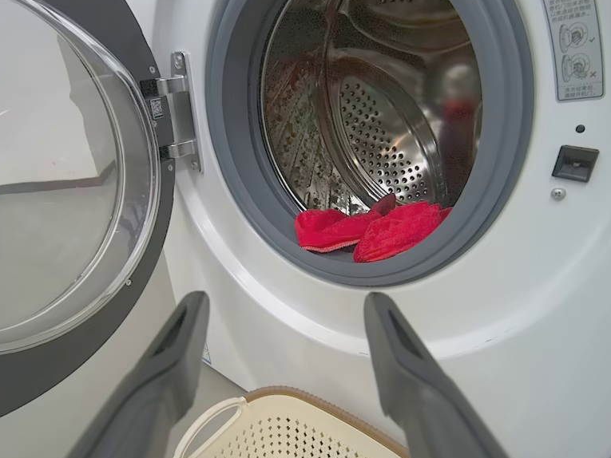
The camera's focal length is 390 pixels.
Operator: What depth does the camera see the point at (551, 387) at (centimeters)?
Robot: 31.5 centimeters.
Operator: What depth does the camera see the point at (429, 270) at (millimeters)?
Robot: 371 millimeters.
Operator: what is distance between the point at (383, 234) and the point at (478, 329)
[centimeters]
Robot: 13.1 centimeters.
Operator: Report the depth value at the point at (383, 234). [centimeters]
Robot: 42.3 centimeters.
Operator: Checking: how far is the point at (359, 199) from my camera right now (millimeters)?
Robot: 725 millimeters.
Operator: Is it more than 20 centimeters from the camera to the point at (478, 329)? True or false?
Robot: True.
